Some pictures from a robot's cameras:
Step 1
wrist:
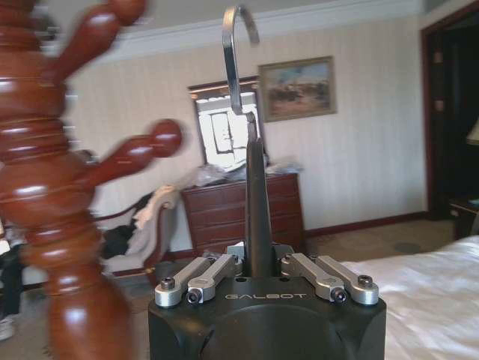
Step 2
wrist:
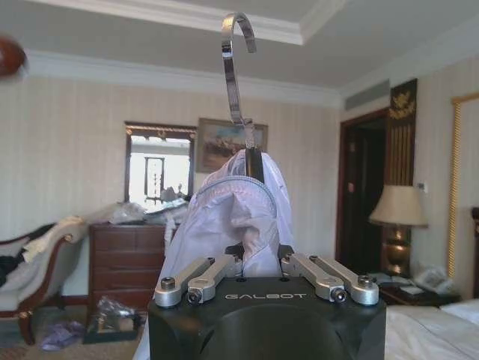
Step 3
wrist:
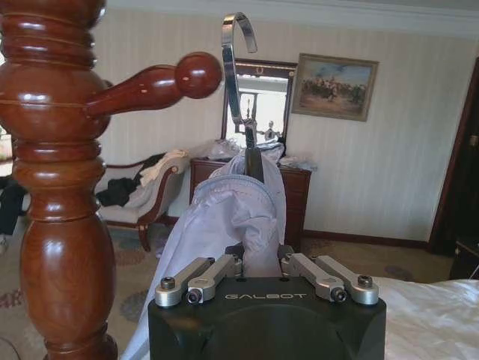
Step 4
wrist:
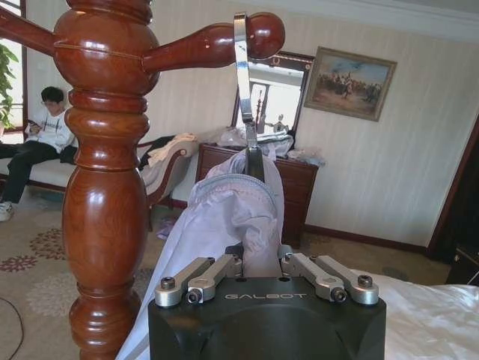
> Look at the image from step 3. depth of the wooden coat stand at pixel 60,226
0.25 metres or so.
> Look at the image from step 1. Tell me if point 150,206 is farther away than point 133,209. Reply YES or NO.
NO.
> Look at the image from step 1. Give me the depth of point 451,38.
Looks like 3.04 metres.
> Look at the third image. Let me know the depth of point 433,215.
Close to 3.39 metres.
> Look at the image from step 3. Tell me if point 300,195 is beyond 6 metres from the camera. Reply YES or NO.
NO.
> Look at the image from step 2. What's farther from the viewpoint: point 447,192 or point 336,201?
Probably point 336,201.
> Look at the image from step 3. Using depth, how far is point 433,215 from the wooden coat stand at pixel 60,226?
Looks like 3.95 metres.
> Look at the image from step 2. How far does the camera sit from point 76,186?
3.03 metres.
